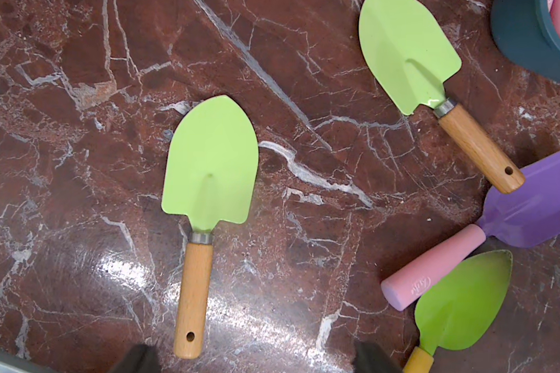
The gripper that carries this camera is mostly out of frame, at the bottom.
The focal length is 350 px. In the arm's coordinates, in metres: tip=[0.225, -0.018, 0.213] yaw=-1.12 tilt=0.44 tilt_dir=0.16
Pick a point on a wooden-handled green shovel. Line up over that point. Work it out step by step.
Wooden-handled green shovel: at (212, 147)
Where the gripper would land: (222, 215)
Offset right in the picture ≈ -0.007 m
Offset up in the picture ≈ 0.054 m
Picture right, in the arm's axes = (cos(yaw), sin(yaw)) = (cos(-1.12), sin(-1.12)) = (0.436, -0.900)
Picture up, in the arm's axes = (-sin(yaw), cos(yaw)) = (0.900, 0.436)
Move = offset right × picture right + offset up × picture up = -0.007 × (0.436, -0.900) + 0.054 × (0.900, 0.436) = (0.046, 0.030) m
New position = tip + move = (0.225, -0.018) + (0.046, 0.030) = (0.271, 0.012) m
Distance to move = √(0.046² + 0.030²) = 0.055 m
Already lined up (within 0.02 m)? 0.055 ≥ 0.02, so no
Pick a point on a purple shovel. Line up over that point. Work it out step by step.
Purple shovel: at (547, 206)
Where the gripper would land: (222, 215)
Offset right in the picture ≈ 0.296 m
Offset up in the picture ≈ 0.000 m
Picture right, in the arm's axes = (cos(yaw), sin(yaw)) = (cos(-1.12), sin(-1.12)) = (0.436, -0.900)
Picture up, in the arm's axes = (-sin(yaw), cos(yaw)) = (0.900, 0.436)
Move = offset right × picture right + offset up × picture up = 0.296 × (0.436, -0.900) + 0.000 × (0.900, 0.436) = (0.129, -0.266) m
New position = tip + move = (0.225, -0.018) + (0.129, -0.266) = (0.354, -0.284) m
Distance to move = √(0.129² + (-0.266)²) = 0.296 m
Already lined up (within 0.02 m)? 0.296 ≥ 0.02, so no
